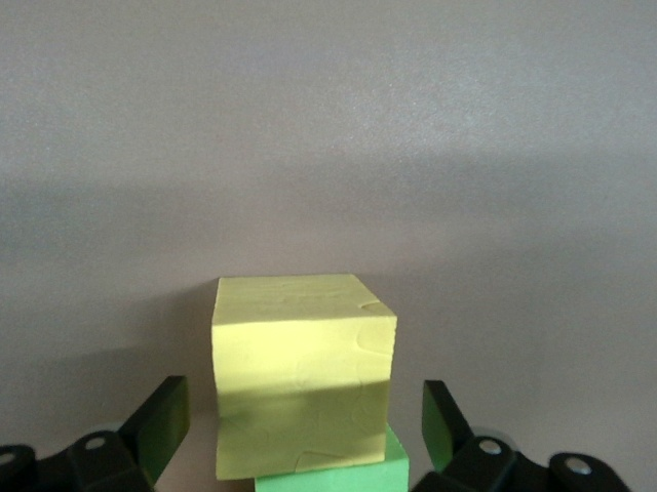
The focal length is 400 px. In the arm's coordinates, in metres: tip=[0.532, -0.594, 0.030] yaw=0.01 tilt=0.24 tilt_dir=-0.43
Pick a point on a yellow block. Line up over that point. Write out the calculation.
Yellow block: at (304, 385)
Going straight down, the gripper lands at: (306, 400)
Error right in the image: about -0.005 m
Error up in the image: about 0.023 m
Image right, in the arm's axes = (cos(yaw), sin(yaw)) = (cos(0.01), sin(0.01)) = (1.000, 0.010)
Image up, in the arm's axes = (-sin(yaw), cos(yaw)) = (-0.010, 1.000)
Move = error right * image right + error up * image up = -0.005 * (1.000, 0.010) + 0.023 * (-0.010, 1.000) = (-0.005, 0.023) m
Goal = tip + move = (0.532, -0.594) + (-0.005, 0.023) = (0.527, -0.571) m
Length of the move = sqrt((-0.005)^2 + 0.023^2) = 0.024 m
Already lined up (within 0.02 m)? 0.024 >= 0.02, so no
